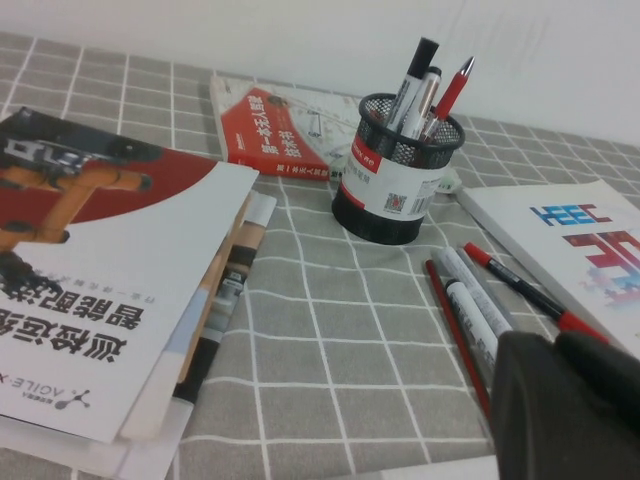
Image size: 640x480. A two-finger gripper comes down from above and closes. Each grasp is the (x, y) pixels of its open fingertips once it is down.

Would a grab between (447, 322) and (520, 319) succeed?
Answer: Yes

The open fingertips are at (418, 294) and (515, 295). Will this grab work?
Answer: Yes

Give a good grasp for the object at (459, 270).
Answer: [[437, 301], [507, 304]]

